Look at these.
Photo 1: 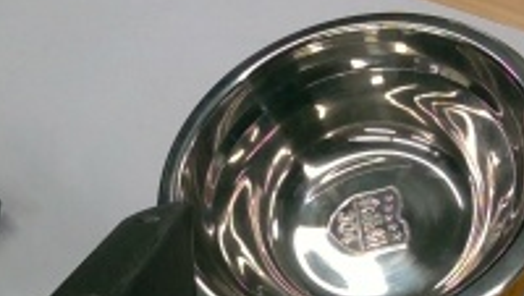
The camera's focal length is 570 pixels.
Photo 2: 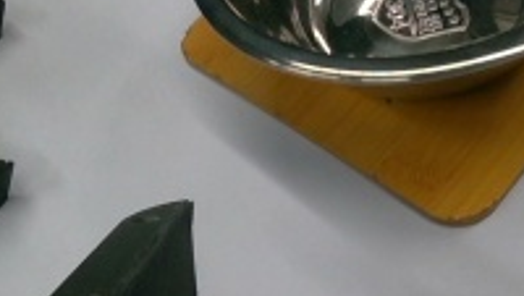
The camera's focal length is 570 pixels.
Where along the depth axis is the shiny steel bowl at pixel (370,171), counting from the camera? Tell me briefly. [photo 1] Looks like 9.2 in.
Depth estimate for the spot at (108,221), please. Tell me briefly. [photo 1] Maybe 11.0 in.
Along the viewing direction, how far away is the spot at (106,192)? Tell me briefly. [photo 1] Close to 11.5 in.
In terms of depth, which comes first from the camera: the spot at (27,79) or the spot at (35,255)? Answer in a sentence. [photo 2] That's the spot at (35,255).
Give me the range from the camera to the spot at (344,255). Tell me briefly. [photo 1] Looks like 8.5 in.
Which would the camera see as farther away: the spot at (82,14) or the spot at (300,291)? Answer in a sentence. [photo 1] The spot at (82,14) is the more distant one.
